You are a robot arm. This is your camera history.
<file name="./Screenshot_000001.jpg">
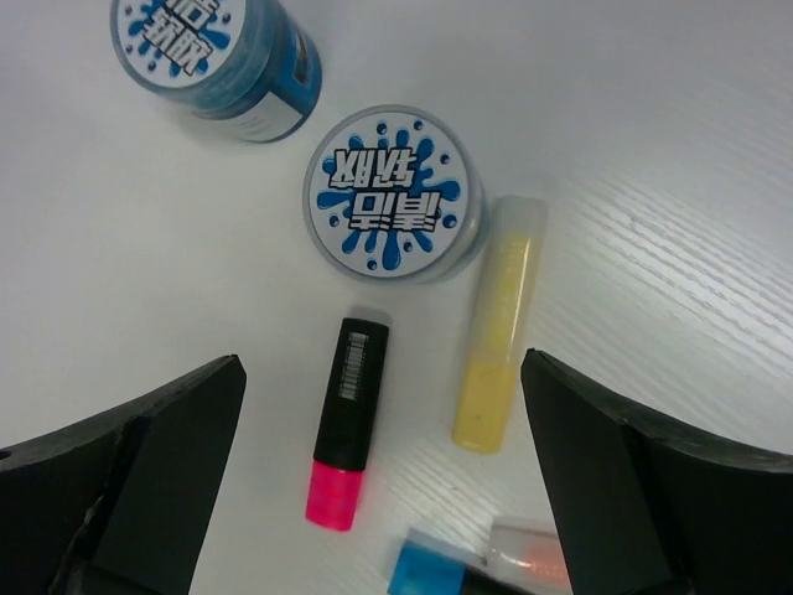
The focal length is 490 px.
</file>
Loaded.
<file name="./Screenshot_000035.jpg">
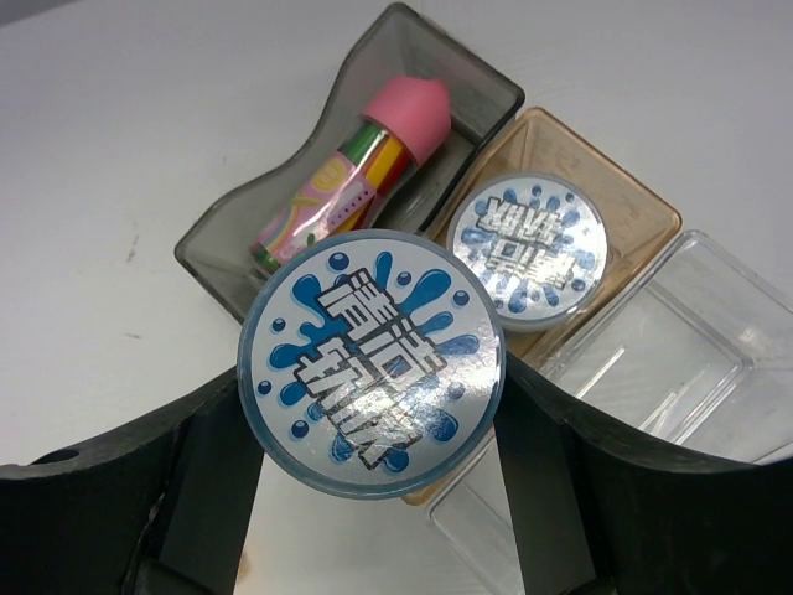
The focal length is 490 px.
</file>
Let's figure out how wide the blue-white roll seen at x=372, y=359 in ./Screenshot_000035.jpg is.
5.9 centimetres or so.
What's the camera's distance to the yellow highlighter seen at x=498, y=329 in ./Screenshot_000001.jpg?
About 21.8 centimetres from the camera.
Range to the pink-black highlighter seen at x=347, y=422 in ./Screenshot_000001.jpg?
I'd estimate 23.7 centimetres.
